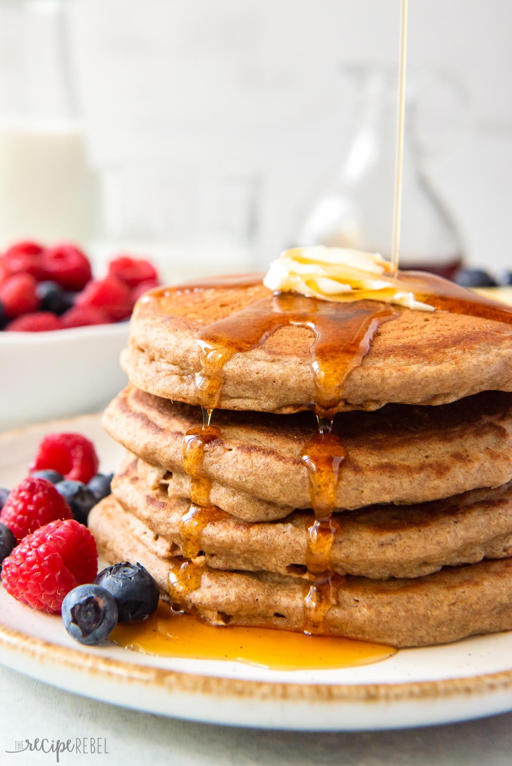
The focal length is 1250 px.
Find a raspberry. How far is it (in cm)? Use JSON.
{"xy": [67, 456], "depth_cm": 36.7}
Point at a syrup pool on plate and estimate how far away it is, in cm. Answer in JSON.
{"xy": [242, 643], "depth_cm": 27.5}
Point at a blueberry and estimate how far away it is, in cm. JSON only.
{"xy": [130, 590], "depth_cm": 27.9}
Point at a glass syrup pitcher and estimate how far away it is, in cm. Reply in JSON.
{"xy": [374, 185], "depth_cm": 58.0}
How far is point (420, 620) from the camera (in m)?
0.28
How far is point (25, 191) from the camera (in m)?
0.65
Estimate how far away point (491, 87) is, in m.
0.71
